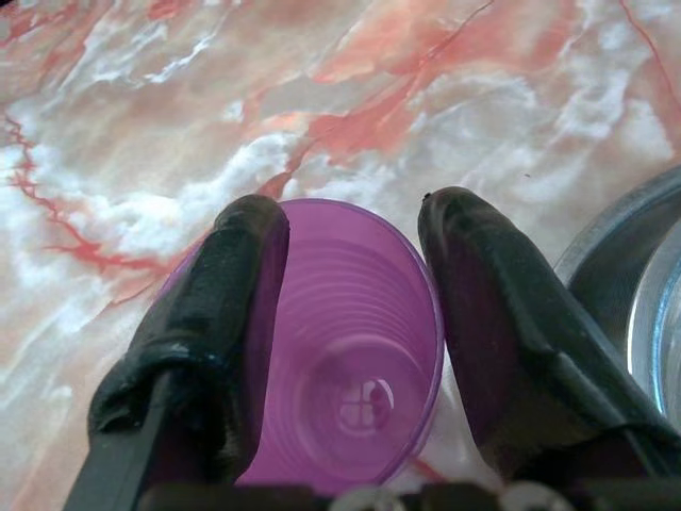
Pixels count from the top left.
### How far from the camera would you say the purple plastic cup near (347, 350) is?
16.5 cm

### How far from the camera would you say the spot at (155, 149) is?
28.9 cm

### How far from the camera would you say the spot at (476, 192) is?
19.8 cm

